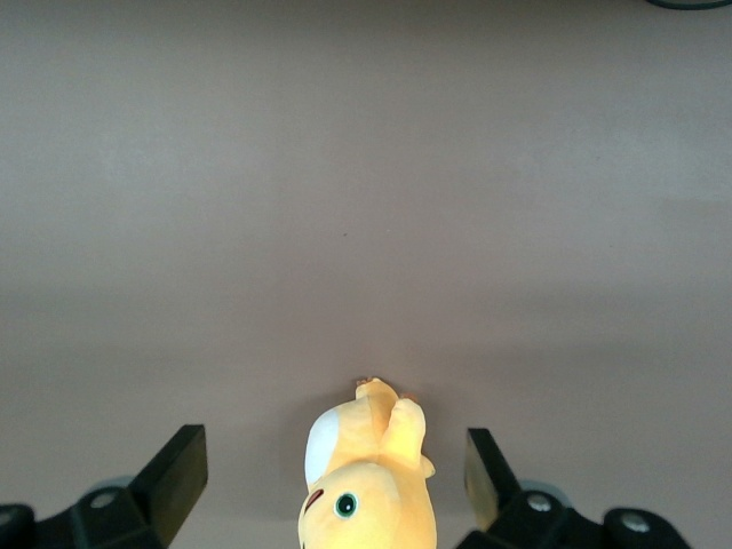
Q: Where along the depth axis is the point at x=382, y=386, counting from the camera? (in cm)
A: 53.0 centimetres
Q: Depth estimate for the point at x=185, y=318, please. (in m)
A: 0.546 metres
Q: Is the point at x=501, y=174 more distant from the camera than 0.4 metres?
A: yep
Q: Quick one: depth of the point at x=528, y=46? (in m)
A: 0.506 metres
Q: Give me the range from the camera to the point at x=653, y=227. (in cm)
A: 52.9 centimetres
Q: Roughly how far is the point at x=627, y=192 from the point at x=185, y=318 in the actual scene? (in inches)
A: 21.2 inches
